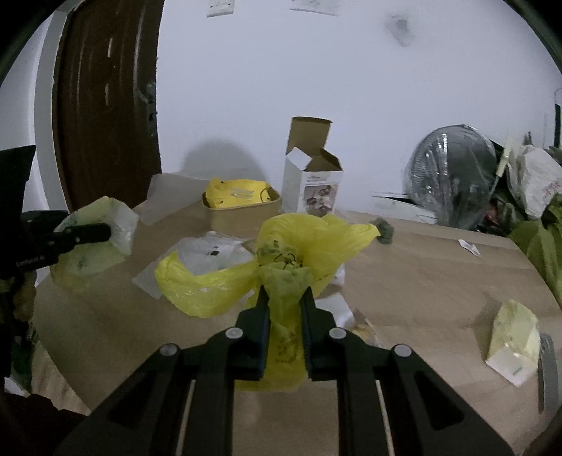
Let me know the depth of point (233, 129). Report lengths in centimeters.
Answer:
61 centimeters or so.
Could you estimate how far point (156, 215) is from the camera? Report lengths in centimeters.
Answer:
I'd estimate 44 centimeters.
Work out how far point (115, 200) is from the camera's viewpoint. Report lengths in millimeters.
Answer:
Estimated at 170 millimeters.
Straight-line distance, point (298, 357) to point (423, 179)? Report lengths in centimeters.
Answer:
It comes to 76 centimeters.
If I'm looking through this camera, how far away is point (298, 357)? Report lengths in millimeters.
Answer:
Approximately 99 millimeters.
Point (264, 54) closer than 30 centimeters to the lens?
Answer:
No
